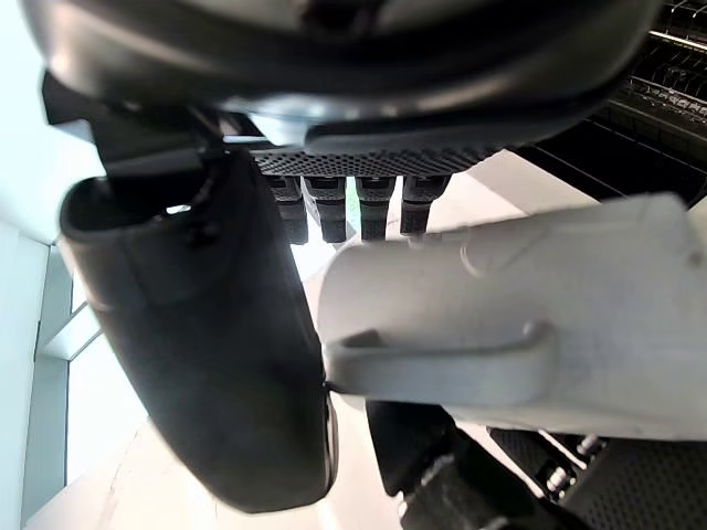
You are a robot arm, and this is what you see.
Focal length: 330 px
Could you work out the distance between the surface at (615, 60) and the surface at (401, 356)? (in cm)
6.5
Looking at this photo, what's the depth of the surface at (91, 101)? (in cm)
4.8
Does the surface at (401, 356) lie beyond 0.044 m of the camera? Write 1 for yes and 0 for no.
1
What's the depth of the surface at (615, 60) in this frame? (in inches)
1.9
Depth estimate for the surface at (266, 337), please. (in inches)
2.4
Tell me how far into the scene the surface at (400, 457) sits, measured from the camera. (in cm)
7.9
